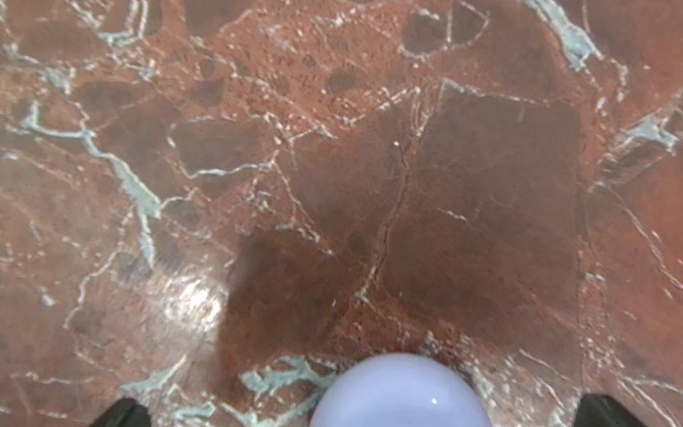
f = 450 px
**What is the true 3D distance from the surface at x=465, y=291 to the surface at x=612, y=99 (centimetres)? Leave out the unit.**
6.6

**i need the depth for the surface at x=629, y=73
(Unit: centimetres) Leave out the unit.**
12.0

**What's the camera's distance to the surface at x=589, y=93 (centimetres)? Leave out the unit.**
12.1

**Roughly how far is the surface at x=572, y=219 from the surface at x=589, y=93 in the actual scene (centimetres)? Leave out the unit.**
3.4

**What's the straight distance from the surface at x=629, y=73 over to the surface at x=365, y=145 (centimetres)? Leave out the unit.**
7.8

